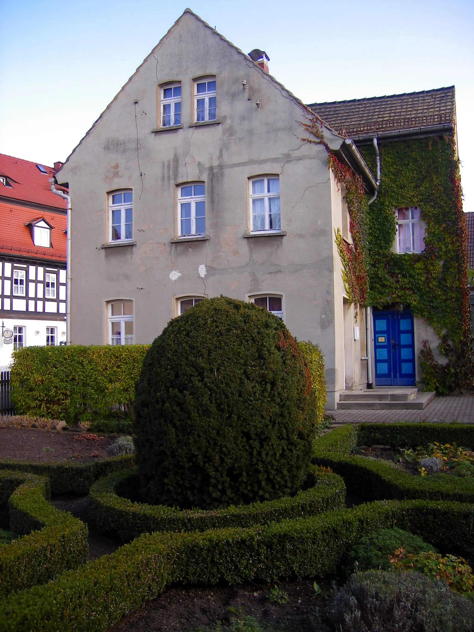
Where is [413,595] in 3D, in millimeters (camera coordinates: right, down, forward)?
(1003, 1588, 3186)

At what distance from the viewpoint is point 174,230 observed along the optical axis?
653 inches

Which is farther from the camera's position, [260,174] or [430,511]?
[260,174]

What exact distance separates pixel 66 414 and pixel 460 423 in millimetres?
8455

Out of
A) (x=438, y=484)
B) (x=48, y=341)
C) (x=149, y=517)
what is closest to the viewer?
(x=149, y=517)

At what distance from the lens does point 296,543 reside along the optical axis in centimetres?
413

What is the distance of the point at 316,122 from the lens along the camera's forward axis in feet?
49.9

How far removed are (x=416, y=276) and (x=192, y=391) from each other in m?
15.0

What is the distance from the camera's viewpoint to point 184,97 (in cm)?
1675

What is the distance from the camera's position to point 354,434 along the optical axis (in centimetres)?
910

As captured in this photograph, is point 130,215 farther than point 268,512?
Yes

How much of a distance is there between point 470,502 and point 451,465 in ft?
8.03

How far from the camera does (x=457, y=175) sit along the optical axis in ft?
60.0

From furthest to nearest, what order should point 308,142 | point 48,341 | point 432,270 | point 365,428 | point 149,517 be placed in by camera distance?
1. point 48,341
2. point 432,270
3. point 308,142
4. point 365,428
5. point 149,517

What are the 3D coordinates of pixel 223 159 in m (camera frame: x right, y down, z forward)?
(-0.38, -4.51, 16.14)

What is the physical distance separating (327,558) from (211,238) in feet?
41.5

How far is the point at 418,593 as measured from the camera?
3189 mm

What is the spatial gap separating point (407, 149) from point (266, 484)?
1633 centimetres

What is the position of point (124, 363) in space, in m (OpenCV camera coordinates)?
(-2.53, 1.07, 12.62)

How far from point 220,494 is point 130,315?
41.9ft

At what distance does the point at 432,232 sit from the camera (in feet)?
59.9

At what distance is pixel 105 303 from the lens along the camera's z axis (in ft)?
56.6
